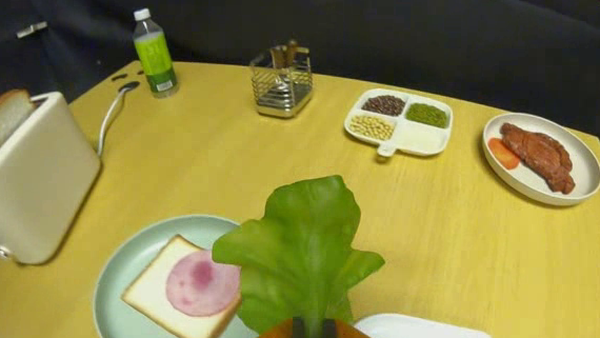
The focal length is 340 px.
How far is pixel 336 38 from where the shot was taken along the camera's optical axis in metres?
0.626

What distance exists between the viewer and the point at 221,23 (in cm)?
69.1

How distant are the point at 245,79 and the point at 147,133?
0.239 m

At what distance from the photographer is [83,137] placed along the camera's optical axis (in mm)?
436

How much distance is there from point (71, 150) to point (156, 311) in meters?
0.286

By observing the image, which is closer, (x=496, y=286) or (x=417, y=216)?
(x=496, y=286)

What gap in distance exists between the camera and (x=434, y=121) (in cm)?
48.2

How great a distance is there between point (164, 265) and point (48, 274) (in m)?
0.198

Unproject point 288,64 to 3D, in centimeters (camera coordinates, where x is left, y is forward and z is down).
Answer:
(1.7, 45.9, -16.6)

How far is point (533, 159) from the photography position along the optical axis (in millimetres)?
386

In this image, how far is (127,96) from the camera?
0.690 metres

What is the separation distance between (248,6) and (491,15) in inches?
18.38

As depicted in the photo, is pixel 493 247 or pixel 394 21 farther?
pixel 394 21

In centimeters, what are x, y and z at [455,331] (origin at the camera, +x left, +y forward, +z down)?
(-13.9, 25.6, 16.7)

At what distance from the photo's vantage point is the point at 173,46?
78.5cm

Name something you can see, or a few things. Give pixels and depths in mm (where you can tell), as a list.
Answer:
- green lettuce leaf (301, 249)
- pale green plate (131, 333): 267 mm
- green bottle (154, 54): 588 mm
- cream toaster (25, 180): 313 mm
- round wooden table (478, 249): 327 mm
- wire holder (282, 83)

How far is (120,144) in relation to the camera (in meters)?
0.545

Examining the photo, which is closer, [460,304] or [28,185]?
[460,304]
